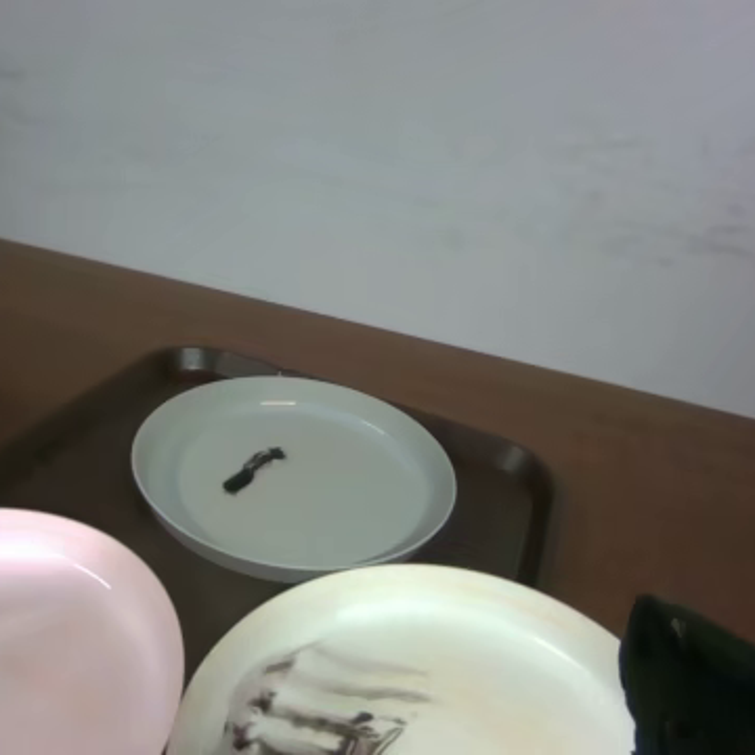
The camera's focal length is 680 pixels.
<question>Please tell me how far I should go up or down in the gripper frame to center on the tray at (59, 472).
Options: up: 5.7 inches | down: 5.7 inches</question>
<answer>down: 5.7 inches</answer>
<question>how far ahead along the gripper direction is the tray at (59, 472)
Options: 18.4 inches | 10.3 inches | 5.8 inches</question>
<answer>10.3 inches</answer>
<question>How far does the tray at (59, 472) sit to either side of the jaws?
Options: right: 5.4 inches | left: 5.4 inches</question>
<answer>left: 5.4 inches</answer>
